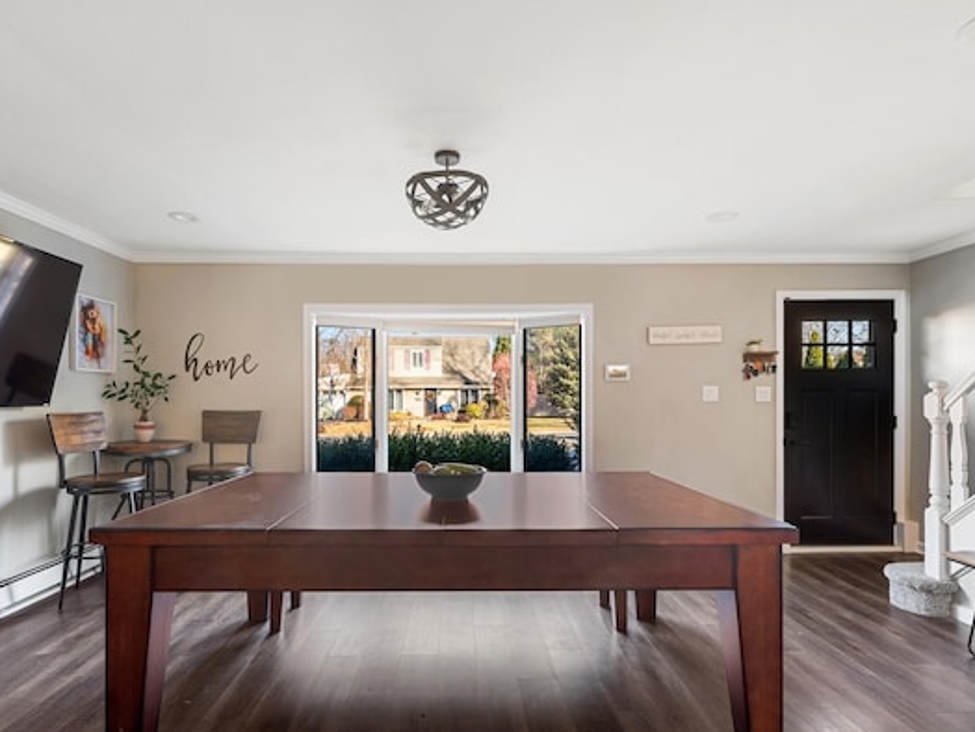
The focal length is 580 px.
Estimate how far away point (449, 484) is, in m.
2.19
